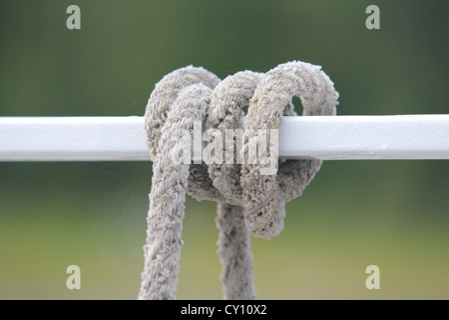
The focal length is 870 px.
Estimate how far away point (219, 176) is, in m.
0.33
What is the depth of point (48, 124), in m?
0.33
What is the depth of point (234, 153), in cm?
32.7
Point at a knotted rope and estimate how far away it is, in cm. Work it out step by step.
Position in the image: (224, 175)
Edges: (165, 297), (280, 65)
Apparent span = √((280 − 165)² + (297 − 65)²) = 259 px
True span ≈ 9.8 cm
Depth = focal length × true span / apparent span = 870 × 9.8 / 259 = 32.9 cm
